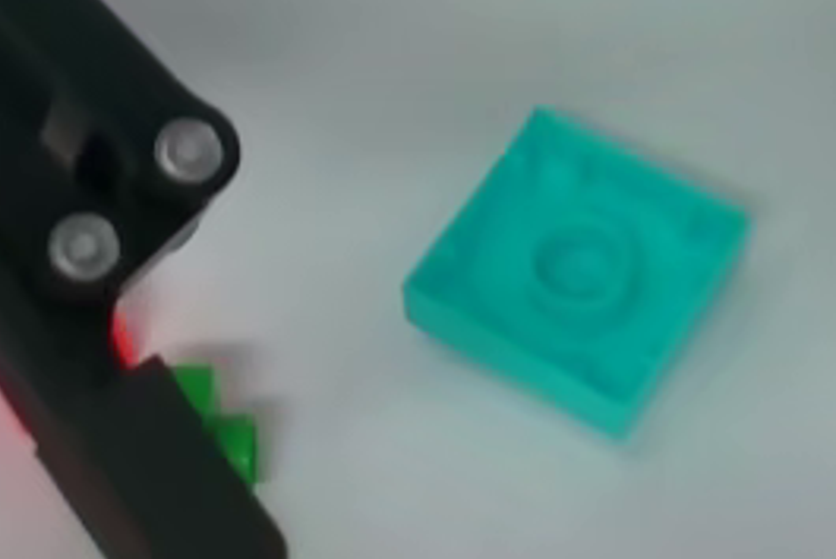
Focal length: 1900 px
**Question:** Judging by the image, how wide do you think the teal block @ 572,279 is (mm)?
**Answer:** 32 mm

